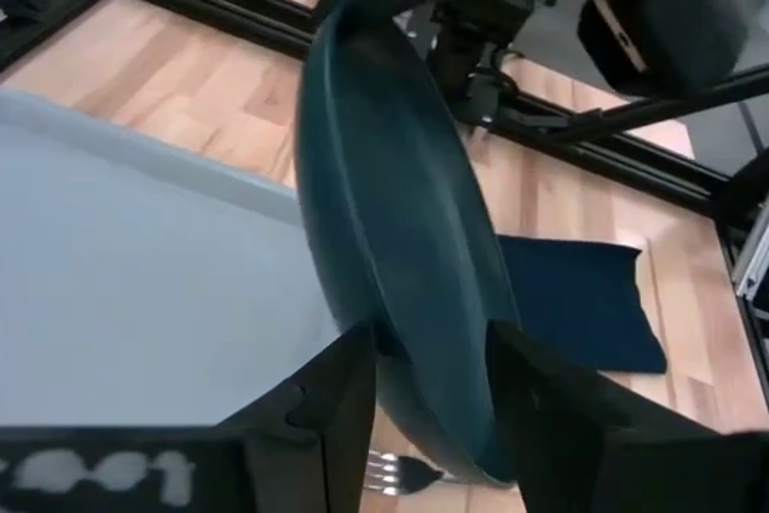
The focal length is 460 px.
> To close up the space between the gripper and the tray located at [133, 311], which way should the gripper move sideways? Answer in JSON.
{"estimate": "left"}
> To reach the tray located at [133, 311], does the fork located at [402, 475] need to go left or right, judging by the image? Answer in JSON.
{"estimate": "left"}
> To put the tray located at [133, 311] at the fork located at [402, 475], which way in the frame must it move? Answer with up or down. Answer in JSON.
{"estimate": "down"}
